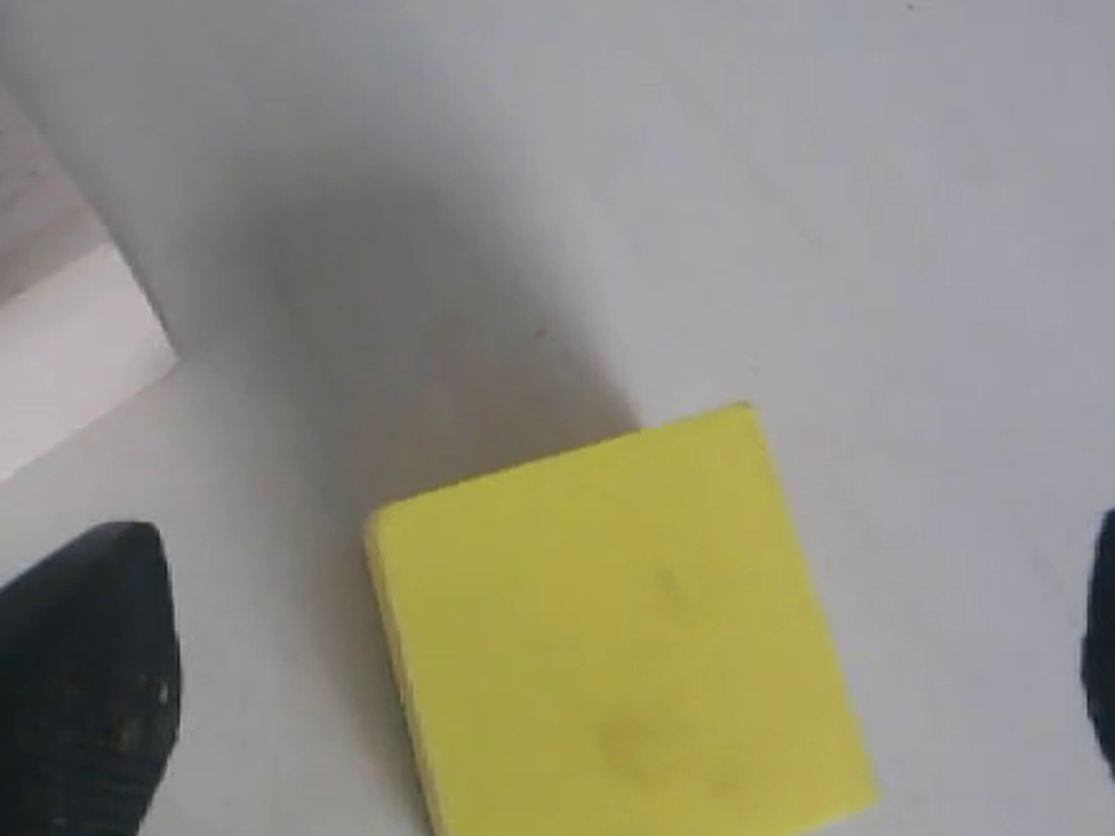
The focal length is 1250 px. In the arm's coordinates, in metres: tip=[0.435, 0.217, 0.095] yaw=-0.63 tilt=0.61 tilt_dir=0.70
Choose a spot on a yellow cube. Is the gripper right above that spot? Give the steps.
Yellow cube: at (624, 687)
Going straight down, the gripper lands at: (547, 590)
Gap right in the image: about 0.012 m
Gap up in the image: about -0.013 m
Image right, in the arm's axes = (cos(yaw), sin(yaw)) = (cos(-0.63), sin(-0.63)) = (0.808, -0.589)
Image up, in the arm's axes = (-sin(yaw), cos(yaw)) = (0.589, 0.808)
Move = gap right * image right + gap up * image up = 0.012 * (0.808, -0.589) + (-0.013) * (0.589, 0.808) = (0.002, -0.018) m
Target = tip + move = (0.435, 0.217) + (0.002, -0.018) = (0.437, 0.199) m
Distance to move = sqrt(0.002^2 + (-0.018)^2) = 0.018 m
Lined up (within 0.02 m)? 0.018 < 0.02, so yes
